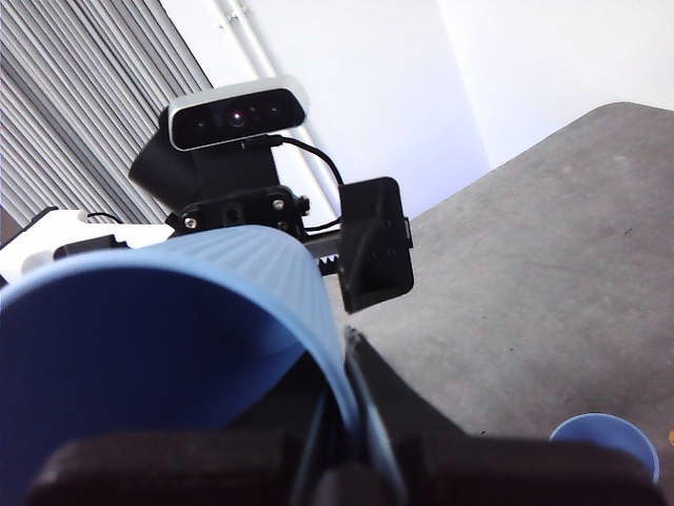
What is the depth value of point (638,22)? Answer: The distance between the lens and point (638,22) is 85.9cm.
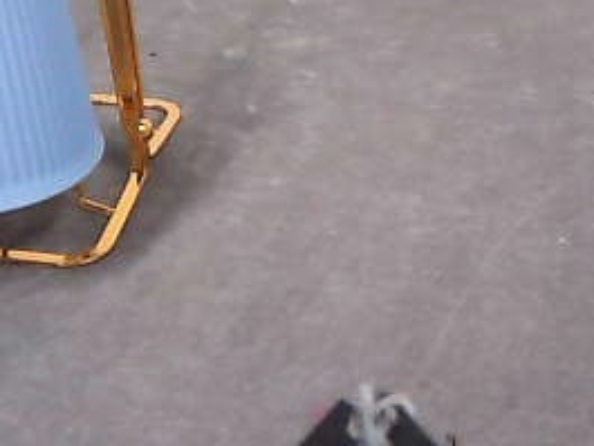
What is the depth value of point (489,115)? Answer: The distance between the lens and point (489,115) is 45.9cm.
